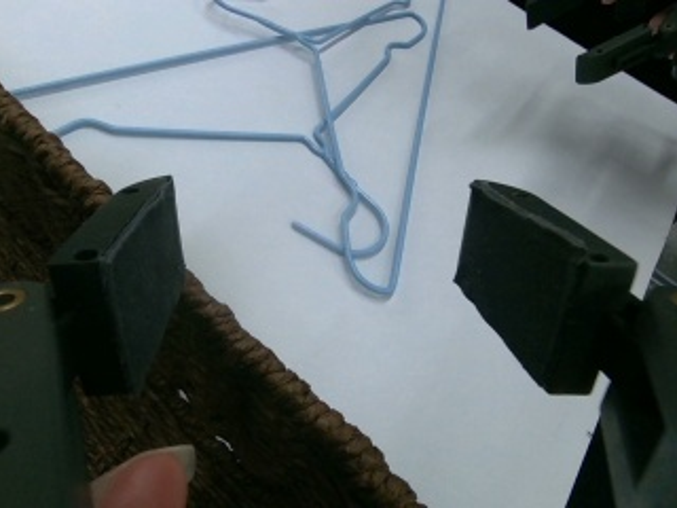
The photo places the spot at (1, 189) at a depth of 8 inches.
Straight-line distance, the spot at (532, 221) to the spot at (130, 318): 3 inches.
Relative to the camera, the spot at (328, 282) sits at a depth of 11 inches.
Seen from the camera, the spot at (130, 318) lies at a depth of 3 inches.
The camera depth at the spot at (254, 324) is 10 inches.
